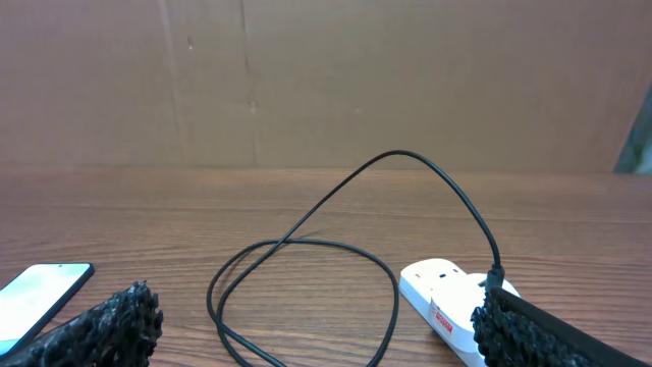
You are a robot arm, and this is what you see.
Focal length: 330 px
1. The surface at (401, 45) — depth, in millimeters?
roughly 539 mm
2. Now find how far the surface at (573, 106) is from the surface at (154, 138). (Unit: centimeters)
roughly 76.2 cm
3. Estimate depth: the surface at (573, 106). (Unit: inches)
roughly 22.0 in
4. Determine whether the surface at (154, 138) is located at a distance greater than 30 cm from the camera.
yes
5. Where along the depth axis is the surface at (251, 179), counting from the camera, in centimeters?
roughly 59.3 cm
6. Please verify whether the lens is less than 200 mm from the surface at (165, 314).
no
